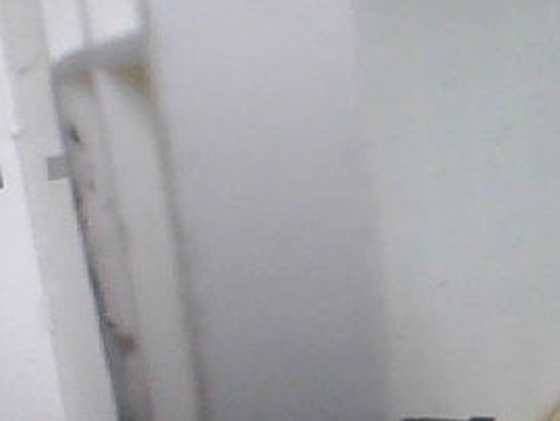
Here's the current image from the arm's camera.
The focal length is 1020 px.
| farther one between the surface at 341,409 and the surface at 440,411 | surface at 440,411 |
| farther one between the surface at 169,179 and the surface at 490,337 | surface at 490,337 |
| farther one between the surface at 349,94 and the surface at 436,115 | surface at 436,115 |
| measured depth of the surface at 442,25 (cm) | 32.5 |
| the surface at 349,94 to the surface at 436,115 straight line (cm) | 26.9 |
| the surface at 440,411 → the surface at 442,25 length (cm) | 12.4 |
